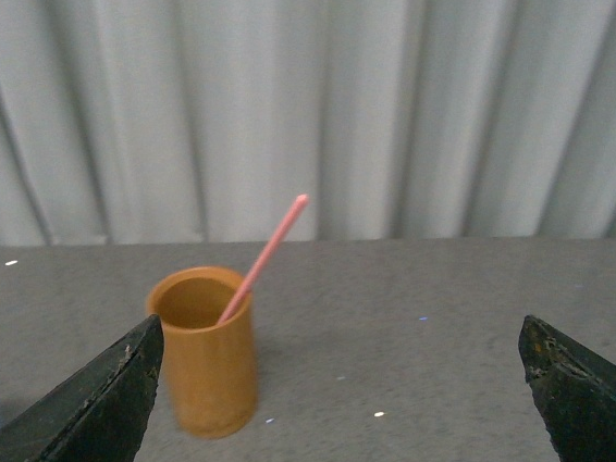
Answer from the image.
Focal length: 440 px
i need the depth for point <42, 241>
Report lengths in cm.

61.6cm

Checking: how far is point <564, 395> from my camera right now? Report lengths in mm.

85mm

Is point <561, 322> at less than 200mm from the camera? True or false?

false

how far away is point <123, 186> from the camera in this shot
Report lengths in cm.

58.6cm

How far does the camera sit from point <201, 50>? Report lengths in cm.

51.7cm

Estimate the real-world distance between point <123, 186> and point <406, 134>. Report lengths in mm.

399mm

